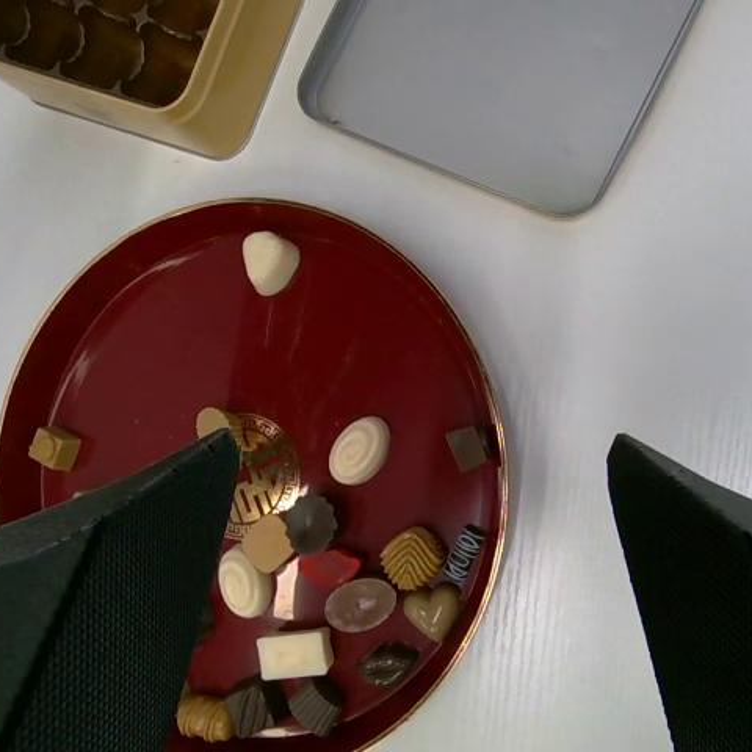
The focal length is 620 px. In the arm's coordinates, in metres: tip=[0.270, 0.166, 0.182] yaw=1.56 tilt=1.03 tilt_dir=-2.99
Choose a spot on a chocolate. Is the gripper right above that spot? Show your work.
Chocolate: pixel (386, 666)
Where the gripper would land: (506, 454)
Gap right in the picture: about -0.063 m
Gap up in the picture: about -0.104 m
Picture right, in the arm's axes = (cos(yaw), sin(yaw)) = (cos(1.56), sin(1.56)) = (0.011, 1.000)
Picture up, in the arm's axes = (-sin(yaw), cos(yaw)) = (-1.000, 0.011)
Move = gap right * picture right + gap up * picture up = -0.063 * (0.011, 1.000) + (-0.104) * (-1.000, 0.011) = (0.103, -0.064) m
New position = tip + move = (0.270, 0.166) + (0.103, -0.064) = (0.373, 0.102) m
Distance to move = sqrt(0.103^2 + (-0.064)^2) = 0.121 m
Lined up (within 0.02 m)? 0.121 >= 0.02, so no
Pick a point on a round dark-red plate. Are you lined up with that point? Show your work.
Round dark-red plate: pixel (159, 336)
Where the gripper would land: (506, 454)
Gap right in the picture: about -0.209 m
Gap up in the picture: about 0.070 m
Picture right, in the arm's axes = (cos(yaw), sin(yaw)) = (cos(1.56), sin(1.56)) = (0.011, 1.000)
Picture up, in the arm's axes = (-sin(yaw), cos(yaw)) = (-1.000, 0.011)
Move = gap right * picture right + gap up * picture up = -0.209 * (0.011, 1.000) + 0.070 * (-1.000, 0.011) = (-0.072, -0.208) m
New position = tip + move = (0.270, 0.166) + (-0.072, -0.208) = (0.198, -0.042) m
Distance to move = sqrt((-0.072)^2 + (-0.208)^2) = 0.220 m
Lined up (within 0.02 m)? 0.220 >= 0.02, so no
